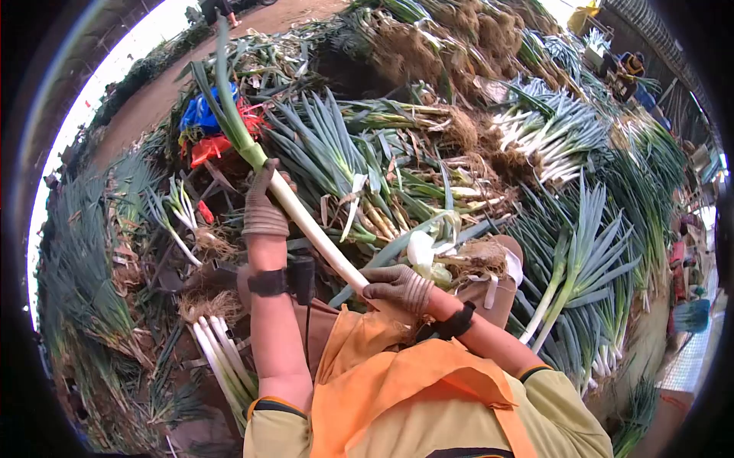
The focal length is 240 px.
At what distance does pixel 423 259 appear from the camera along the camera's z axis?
0.526m

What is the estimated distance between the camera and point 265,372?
263mm

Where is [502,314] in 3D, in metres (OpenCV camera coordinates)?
(0.292, 0.181, 0.465)

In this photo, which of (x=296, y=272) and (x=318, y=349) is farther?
(x=318, y=349)

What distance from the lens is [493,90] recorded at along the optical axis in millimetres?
1230

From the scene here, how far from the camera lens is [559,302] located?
528 millimetres

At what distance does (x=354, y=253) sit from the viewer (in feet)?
2.541

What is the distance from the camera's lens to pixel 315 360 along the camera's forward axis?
0.410 m

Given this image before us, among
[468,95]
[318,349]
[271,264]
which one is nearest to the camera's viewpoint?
[271,264]

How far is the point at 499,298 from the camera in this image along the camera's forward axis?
0.462 meters

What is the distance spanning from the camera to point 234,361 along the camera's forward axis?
628mm

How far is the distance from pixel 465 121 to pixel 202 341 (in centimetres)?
140.1

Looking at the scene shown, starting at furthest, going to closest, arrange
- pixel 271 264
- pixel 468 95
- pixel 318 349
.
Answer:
pixel 468 95 → pixel 318 349 → pixel 271 264

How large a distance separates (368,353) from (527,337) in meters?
0.452

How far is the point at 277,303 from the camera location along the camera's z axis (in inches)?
11.65

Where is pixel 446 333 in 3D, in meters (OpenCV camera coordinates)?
(0.116, 0.159, 0.347)

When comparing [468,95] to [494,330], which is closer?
[494,330]

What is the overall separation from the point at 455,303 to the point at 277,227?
294 millimetres

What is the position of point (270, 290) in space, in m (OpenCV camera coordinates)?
(-0.147, 0.077, 0.299)

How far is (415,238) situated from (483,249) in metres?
0.170

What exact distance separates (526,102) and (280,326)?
163.0 cm

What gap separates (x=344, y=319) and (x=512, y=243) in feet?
1.445
